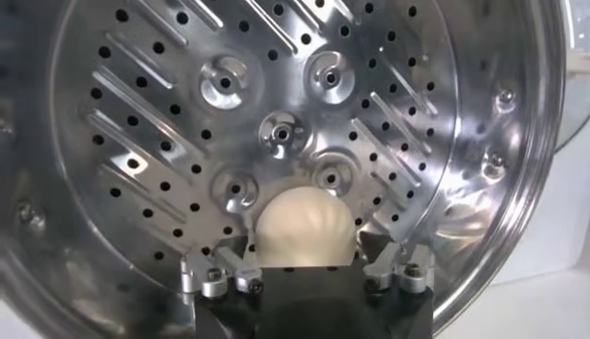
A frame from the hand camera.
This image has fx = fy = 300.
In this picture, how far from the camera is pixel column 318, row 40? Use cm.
20.2 centimeters.
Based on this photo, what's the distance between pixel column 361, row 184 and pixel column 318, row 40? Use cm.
10.9 centimeters.
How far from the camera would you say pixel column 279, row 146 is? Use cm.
21.5 centimeters.
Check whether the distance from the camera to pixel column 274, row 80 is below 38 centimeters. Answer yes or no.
Yes.
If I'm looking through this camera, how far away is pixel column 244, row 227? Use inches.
9.4 inches.
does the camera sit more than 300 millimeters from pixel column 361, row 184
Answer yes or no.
No.
